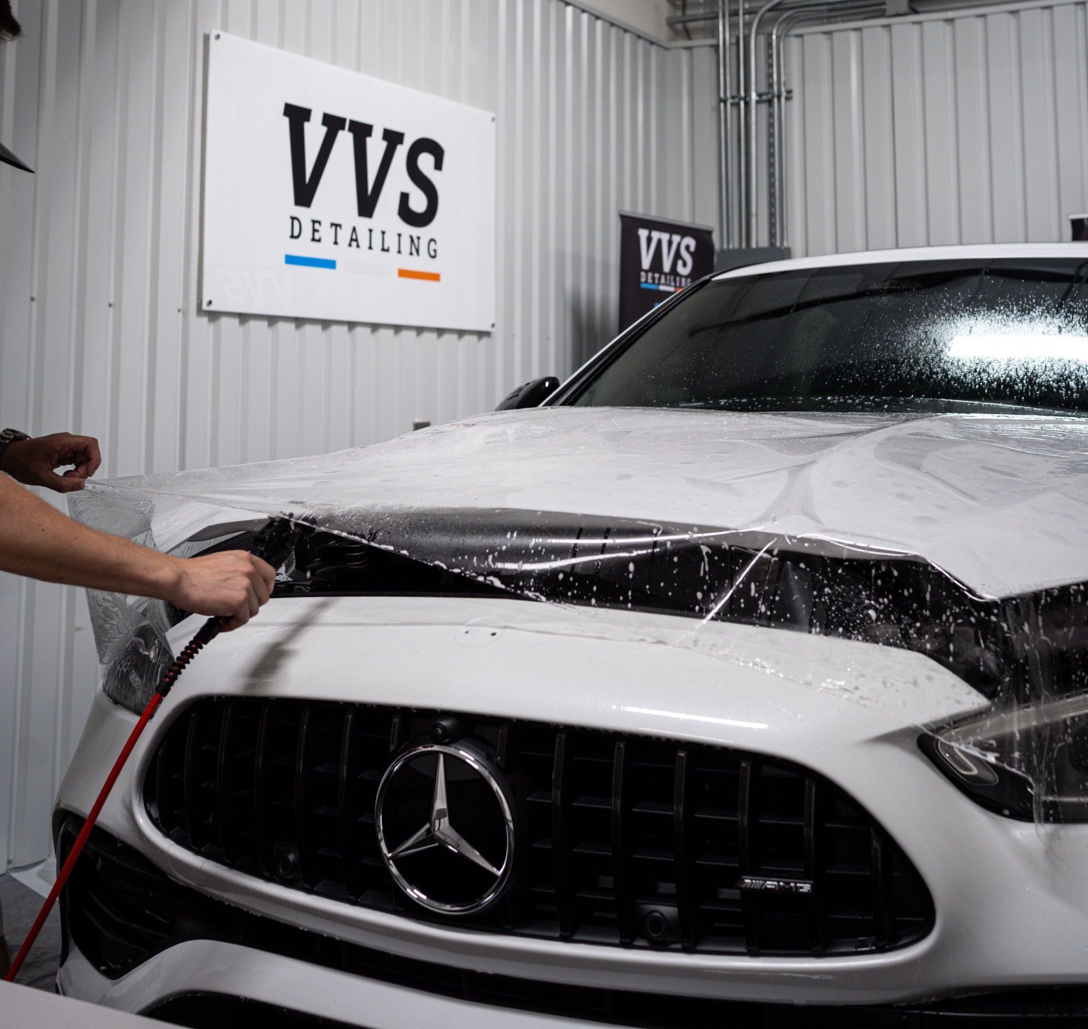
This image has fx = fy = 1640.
Based on the photo, the length of the front grille at pixel 570,840 is estimated at 1.01m.
Between the headlight at pixel 137,669 and the front grille at pixel 570,840, the one more in the foreground is the front grille.
In the real scene, the headlight at pixel 137,669 and the front grille at pixel 570,840 are separated by 0.85m, point to point.
